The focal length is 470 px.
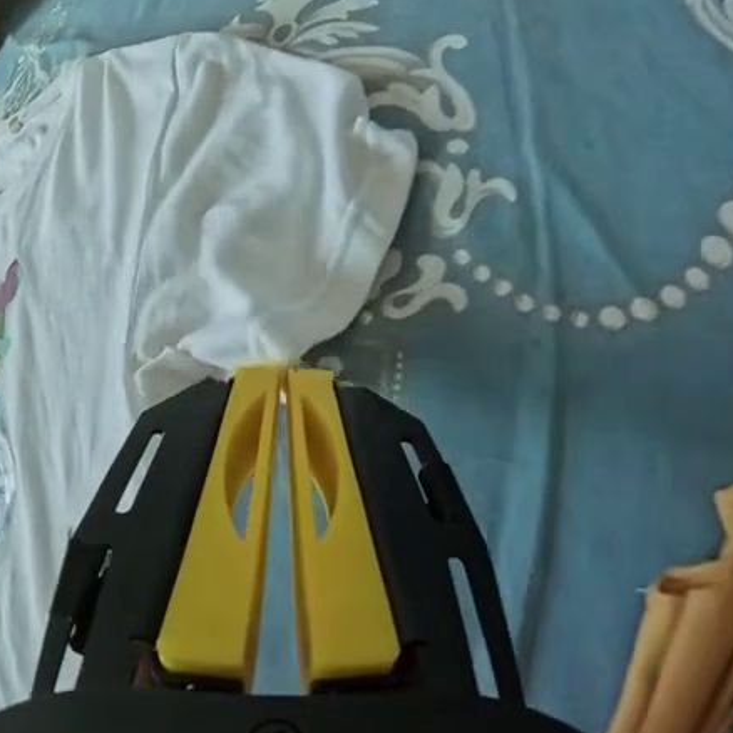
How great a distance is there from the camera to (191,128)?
0.31 m

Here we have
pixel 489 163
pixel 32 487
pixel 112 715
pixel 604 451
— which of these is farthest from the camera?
pixel 32 487

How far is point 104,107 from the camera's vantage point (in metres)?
0.36

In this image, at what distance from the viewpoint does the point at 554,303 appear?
0.22m

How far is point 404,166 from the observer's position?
25.3 centimetres

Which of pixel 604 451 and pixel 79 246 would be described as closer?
pixel 604 451

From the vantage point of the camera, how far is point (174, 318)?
0.919 ft

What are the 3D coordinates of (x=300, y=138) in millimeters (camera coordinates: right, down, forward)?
(-39, -148, 281)

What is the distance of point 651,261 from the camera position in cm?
20.8

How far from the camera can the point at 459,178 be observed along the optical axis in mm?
247

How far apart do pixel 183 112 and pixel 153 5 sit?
0.701 ft

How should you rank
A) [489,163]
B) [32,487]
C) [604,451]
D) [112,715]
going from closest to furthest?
[112,715], [604,451], [489,163], [32,487]

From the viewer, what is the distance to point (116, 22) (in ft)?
1.30

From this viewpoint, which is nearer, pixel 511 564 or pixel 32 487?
pixel 511 564

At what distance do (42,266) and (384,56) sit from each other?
0.33 meters

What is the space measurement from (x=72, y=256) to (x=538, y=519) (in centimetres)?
38.4

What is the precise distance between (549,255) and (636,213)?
0.05 meters

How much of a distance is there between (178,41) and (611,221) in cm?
36.5

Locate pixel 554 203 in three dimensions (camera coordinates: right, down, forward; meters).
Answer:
(0.100, -0.084, 0.229)

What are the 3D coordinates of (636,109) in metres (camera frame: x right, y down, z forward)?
(0.157, -0.142, 0.221)

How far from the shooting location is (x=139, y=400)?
277 millimetres

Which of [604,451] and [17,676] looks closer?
[604,451]

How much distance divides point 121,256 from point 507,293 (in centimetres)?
26.8
